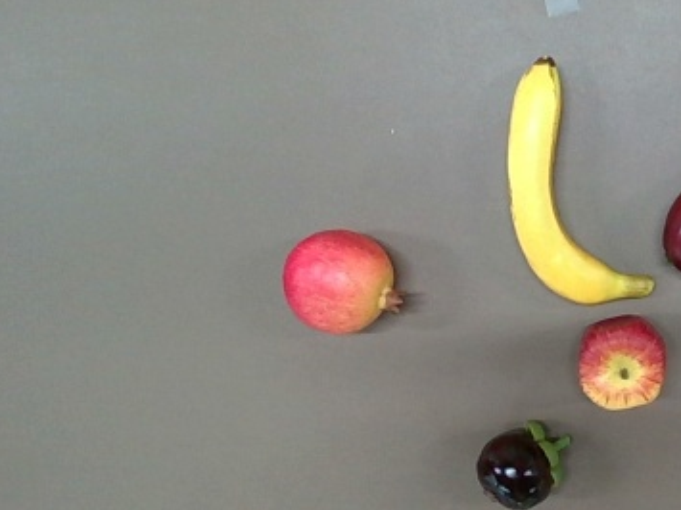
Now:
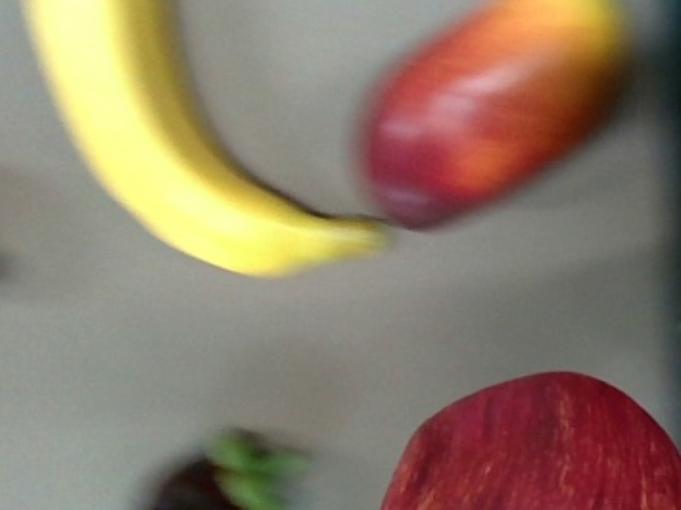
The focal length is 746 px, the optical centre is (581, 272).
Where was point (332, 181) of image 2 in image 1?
[625, 255]
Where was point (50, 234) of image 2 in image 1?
[448, 284]
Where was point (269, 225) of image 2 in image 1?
[599, 274]
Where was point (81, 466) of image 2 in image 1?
[417, 450]
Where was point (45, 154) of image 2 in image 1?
[460, 235]
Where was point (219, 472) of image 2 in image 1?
[534, 440]
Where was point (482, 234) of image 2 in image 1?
out of view
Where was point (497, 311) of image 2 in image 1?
out of view
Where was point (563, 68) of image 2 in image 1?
out of view
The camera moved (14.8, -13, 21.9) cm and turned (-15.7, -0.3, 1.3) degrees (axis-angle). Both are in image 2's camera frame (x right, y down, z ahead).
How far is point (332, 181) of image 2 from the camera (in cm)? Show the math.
In image 1: (625, 255)
Lens distortion: small
Corrected for the turn = (625, 255) rotated by (15.7, 0.3, -1.3) degrees = (628, 43)
Parallax in x = 628 - 332 = 296 px
Pixels from centre = 628 - 581 = 47 px
Depth = (focal length · move right - pixels from centre · move ahead) / parallax = (746 · 14.8 - 47 · 21.9) / 296 = (11040.8 - 1029.3) / 296 = 10011.5 / 296 = 33.8 cm
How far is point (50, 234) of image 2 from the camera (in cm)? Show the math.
In image 1: (448, 284)
Lens distortion: small
Corrected for the turn = (448, 284) rotated by (15.7, 0.3, -1.3) degrees = (446, 78)
Parallax in x = 446 - 50 = 396 px
Pixels from centre = 446 - 581 = -135 px
Depth = (focal length · move right - pixels from centre · move ahead) / parallax = (746 · 14.8 - (-135) · 21.9) / 396 = (11040.8 - (-2956.5)) / 396 = 13997.3 / 396 = 35.3 cm
